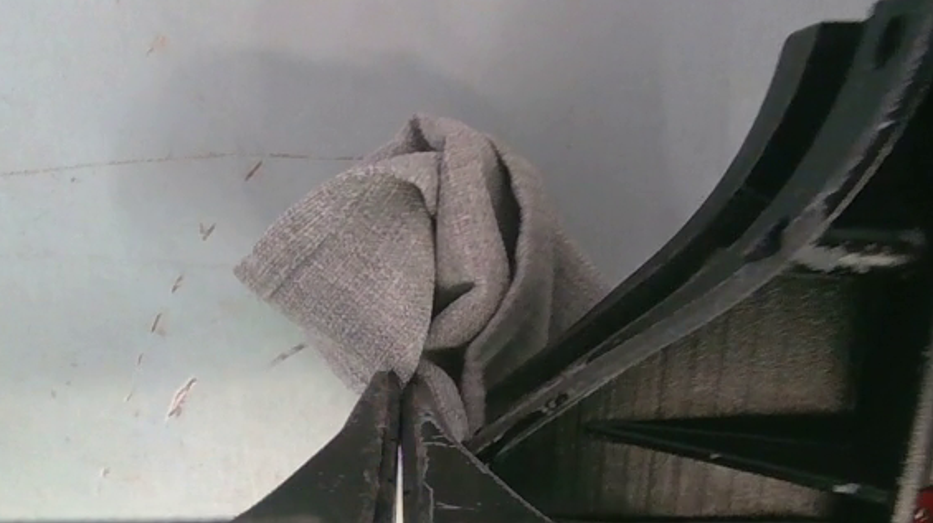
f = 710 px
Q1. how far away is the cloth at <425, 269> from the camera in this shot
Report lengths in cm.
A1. About 15.0 cm.

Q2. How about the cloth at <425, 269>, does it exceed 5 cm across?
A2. Yep.

